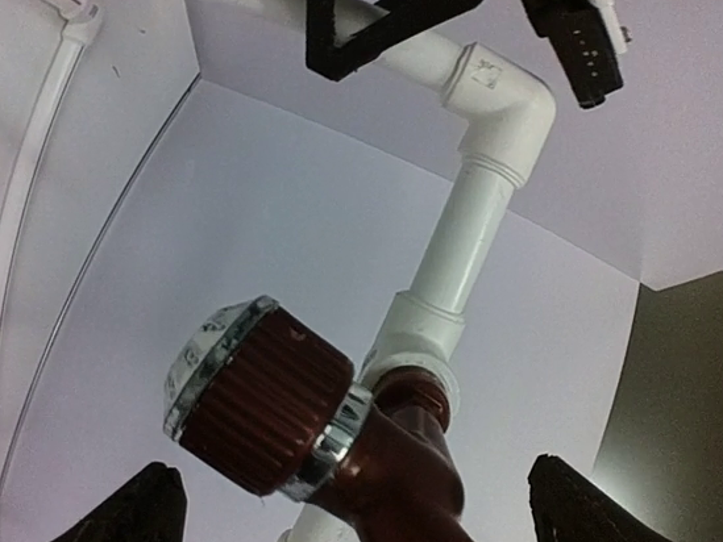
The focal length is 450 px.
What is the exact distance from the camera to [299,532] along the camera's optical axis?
0.205 meters

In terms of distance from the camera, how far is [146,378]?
60.5cm

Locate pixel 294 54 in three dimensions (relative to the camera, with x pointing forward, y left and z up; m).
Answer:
(0.592, 0.095, 0.308)

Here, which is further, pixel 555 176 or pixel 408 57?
pixel 555 176

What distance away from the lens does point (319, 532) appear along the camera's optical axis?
19.6cm

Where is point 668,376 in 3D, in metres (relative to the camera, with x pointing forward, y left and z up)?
(0.986, -0.806, -0.281)

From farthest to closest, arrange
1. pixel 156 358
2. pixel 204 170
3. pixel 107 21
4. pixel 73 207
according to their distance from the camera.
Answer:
pixel 204 170 → pixel 156 358 → pixel 73 207 → pixel 107 21

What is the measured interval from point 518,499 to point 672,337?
0.697m

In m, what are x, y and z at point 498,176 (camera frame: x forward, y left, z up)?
(0.182, -0.058, 0.039)

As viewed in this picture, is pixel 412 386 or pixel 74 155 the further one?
pixel 74 155

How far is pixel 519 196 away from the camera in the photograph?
0.714 meters

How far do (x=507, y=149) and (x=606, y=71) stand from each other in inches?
2.15

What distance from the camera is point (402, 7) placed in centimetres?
14.5

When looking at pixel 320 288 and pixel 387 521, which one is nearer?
pixel 387 521

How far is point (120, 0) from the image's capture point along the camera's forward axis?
390 mm

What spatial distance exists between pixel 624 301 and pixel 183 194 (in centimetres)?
81.0

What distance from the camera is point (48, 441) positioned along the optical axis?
1.811ft

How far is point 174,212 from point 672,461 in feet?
4.275

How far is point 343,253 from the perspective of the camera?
69.6 centimetres

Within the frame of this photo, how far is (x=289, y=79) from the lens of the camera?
65.2 cm

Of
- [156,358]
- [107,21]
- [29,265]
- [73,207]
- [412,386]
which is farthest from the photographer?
[156,358]

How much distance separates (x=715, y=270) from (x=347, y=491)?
2.741 feet

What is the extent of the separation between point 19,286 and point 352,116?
0.535 meters
